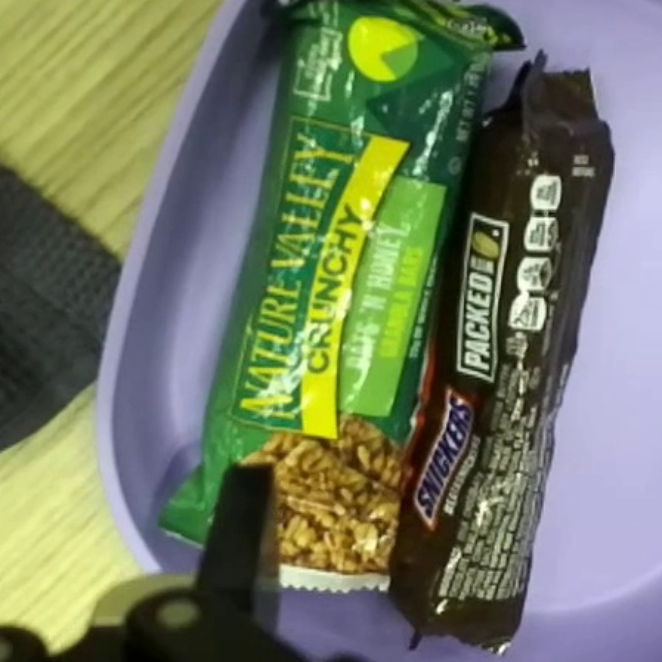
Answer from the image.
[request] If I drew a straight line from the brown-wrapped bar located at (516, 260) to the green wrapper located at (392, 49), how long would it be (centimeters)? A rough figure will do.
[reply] approx. 5 cm
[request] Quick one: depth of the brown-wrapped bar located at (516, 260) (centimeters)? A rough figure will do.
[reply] approx. 23 cm
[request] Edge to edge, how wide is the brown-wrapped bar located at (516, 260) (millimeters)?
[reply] approx. 32 mm
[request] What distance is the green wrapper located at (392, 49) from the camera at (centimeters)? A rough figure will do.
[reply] approx. 22 cm
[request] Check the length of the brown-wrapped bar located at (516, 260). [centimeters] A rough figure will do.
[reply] approx. 13 cm
